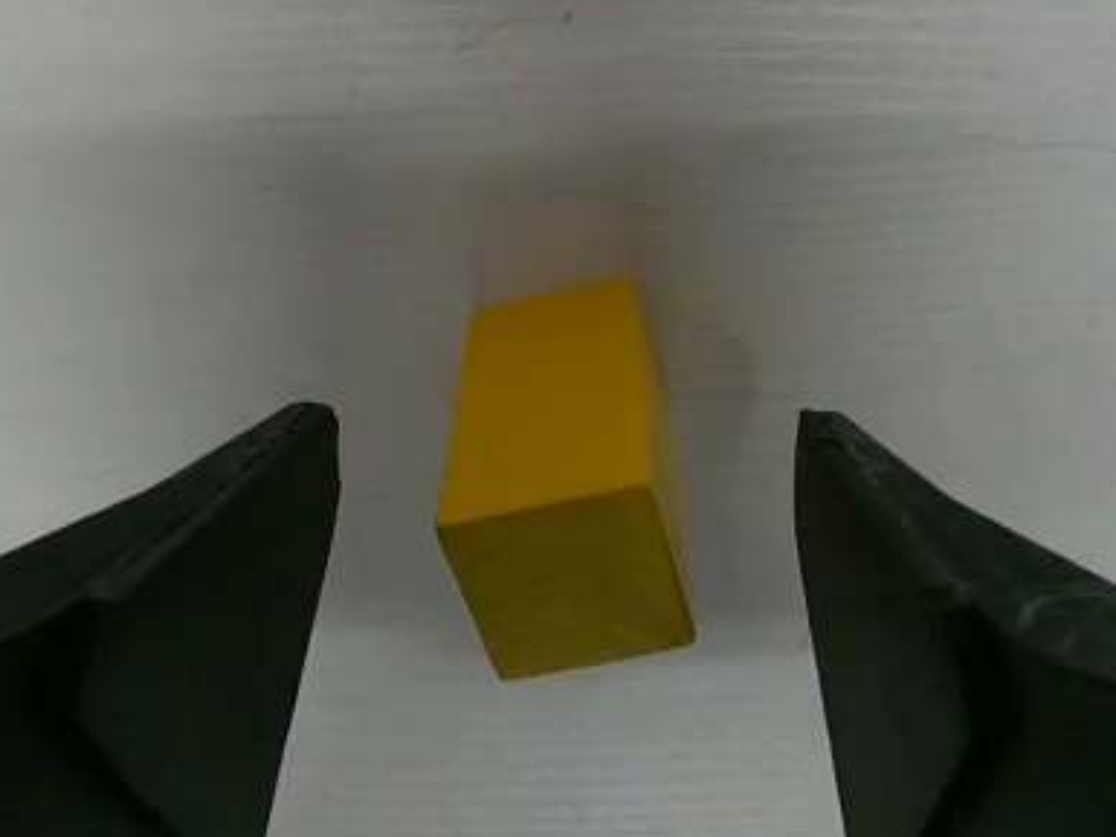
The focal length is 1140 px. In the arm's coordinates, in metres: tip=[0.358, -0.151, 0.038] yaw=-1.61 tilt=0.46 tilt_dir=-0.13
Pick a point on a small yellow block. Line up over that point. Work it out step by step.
Small yellow block: pixel (560, 514)
Where the gripper would land: (560, 434)
Offset right in the image ≈ 0.000 m
Offset up in the image ≈ 0.004 m
Image right, in the arm's axes = (cos(yaw), sin(yaw)) = (cos(-1.61), sin(-1.61)) = (-0.039, -0.999)
Image up, in the arm's axes = (-sin(yaw), cos(yaw)) = (0.999, -0.039)
Move = offset right × image right + offset up × image up = 0.000 × (-0.039, -0.999) + 0.004 × (0.999, -0.039) = (0.004, 0.000) m
Goal = tip + move = (0.358, -0.151) + (0.004, 0.000) = (0.362, -0.151) m
Length of the move = √(0.004² + 0.000²) = 0.004 m
Lined up before moving (within 0.02 m)? 0.004 < 0.02, so yes
